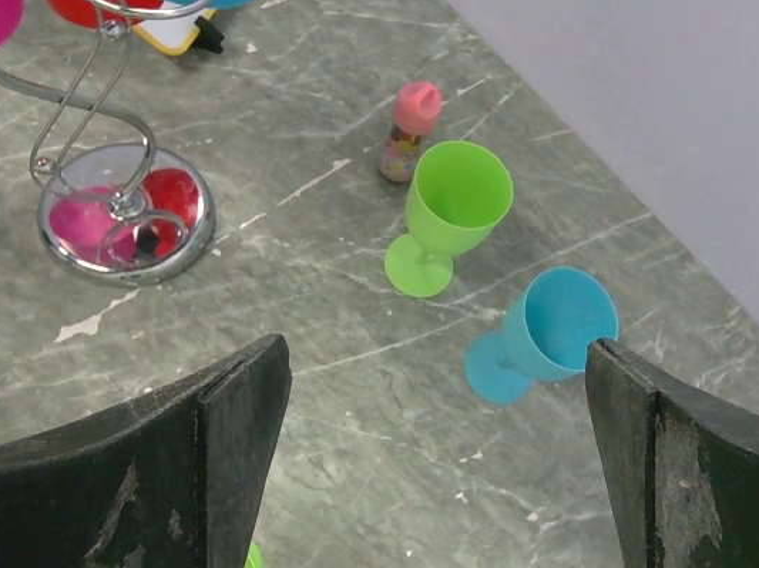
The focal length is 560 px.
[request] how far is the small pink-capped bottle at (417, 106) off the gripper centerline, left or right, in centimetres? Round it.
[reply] left by 4
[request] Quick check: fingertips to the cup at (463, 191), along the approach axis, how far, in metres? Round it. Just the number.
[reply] 0.30
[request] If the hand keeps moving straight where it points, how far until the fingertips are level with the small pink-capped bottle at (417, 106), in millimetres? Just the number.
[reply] 368
